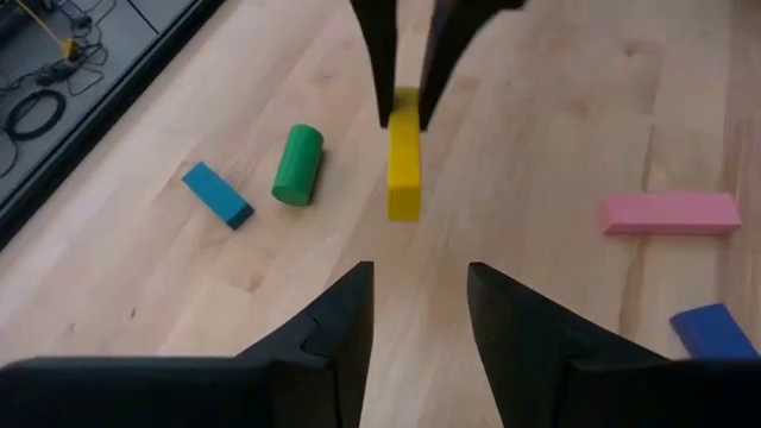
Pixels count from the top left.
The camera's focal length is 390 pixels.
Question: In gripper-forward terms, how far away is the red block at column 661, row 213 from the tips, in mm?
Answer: 136mm

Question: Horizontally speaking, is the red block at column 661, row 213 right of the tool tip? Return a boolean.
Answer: True

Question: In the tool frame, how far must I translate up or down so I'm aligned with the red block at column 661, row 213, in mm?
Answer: Down 26mm

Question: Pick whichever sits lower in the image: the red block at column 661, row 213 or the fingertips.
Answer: The fingertips

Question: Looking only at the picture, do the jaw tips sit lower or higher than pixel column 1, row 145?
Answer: Lower

